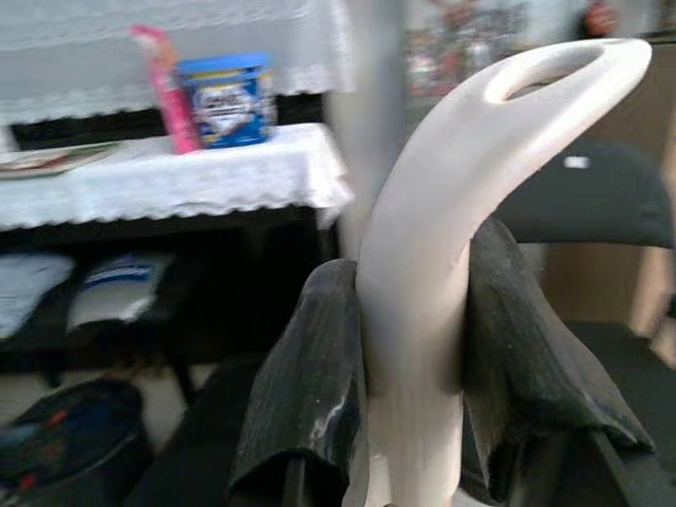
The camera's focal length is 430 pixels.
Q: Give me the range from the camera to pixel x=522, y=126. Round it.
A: Its depth is about 6 centimetres.
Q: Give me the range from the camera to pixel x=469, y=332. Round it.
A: Its depth is about 7 centimetres.
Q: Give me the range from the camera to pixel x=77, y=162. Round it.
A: Its depth is about 92 centimetres.
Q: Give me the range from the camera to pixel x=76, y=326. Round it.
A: Its depth is about 88 centimetres.
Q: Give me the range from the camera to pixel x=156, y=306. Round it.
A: Its depth is about 93 centimetres.
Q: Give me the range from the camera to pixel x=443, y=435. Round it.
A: Its depth is about 9 centimetres.
